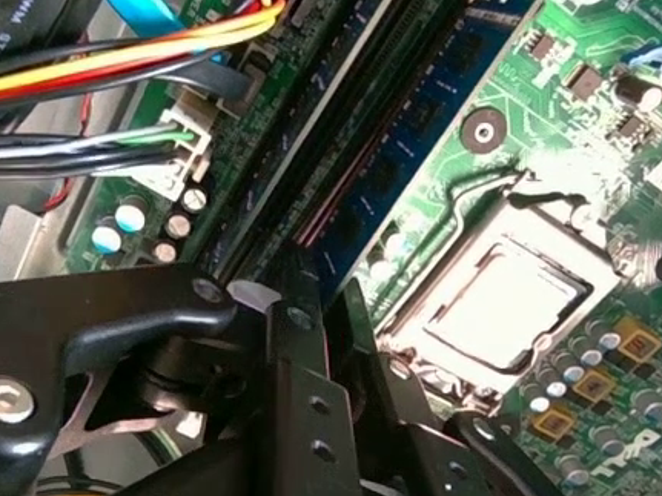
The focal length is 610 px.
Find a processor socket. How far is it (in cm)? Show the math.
Position in the image: (521, 281)
Opposite edges: (438, 368), (570, 229)
Size in pixels = √((570 − 438)² + (368 − 229)²) = 192 px
Actual size ≈ 5.6 cm
Distance from the camera = focal length × actual size ÷ size in pixels = 610 × 5.6 ÷ 192 = 17.8 cm
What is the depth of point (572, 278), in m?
0.17
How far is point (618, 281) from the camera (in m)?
0.17
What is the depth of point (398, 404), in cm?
11.9
